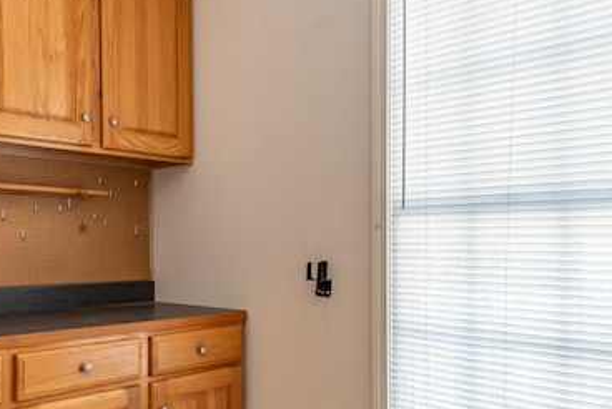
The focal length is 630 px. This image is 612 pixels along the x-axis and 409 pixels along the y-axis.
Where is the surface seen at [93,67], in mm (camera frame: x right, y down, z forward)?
(-739, -474, 2203)

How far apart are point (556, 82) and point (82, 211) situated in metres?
1.76

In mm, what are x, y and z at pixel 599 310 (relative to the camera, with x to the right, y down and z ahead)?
(690, 252, 1512)

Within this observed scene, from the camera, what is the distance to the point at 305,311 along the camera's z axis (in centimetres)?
211

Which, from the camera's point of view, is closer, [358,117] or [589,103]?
[589,103]

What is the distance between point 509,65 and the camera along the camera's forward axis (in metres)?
1.71

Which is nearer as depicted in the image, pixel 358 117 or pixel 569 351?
pixel 569 351

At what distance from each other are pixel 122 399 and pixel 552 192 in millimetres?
1370

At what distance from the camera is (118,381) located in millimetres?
1890

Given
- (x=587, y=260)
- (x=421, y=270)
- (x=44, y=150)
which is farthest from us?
(x=44, y=150)

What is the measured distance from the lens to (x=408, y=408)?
184cm

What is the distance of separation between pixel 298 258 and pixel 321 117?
476 mm

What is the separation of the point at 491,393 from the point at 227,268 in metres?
1.09

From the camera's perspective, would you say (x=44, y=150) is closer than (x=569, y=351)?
No

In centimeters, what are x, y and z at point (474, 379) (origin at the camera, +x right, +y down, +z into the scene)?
(46, 48, 171)

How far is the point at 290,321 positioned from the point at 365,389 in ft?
1.20

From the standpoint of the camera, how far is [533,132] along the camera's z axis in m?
1.65

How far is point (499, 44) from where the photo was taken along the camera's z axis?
1734 mm

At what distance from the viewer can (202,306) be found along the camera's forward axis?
8.03 feet

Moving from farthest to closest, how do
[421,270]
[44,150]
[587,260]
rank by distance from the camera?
[44,150], [421,270], [587,260]

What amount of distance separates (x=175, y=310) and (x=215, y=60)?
969mm

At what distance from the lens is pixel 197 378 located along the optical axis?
211 cm

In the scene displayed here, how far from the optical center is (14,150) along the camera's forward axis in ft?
7.15
